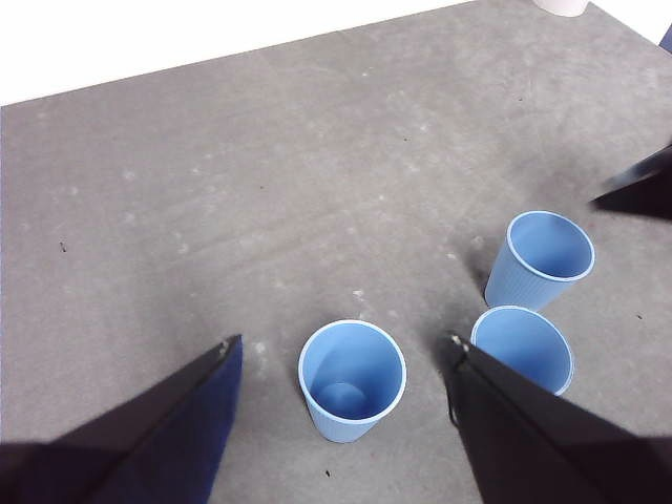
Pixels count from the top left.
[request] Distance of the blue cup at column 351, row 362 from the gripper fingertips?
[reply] 12.5 inches
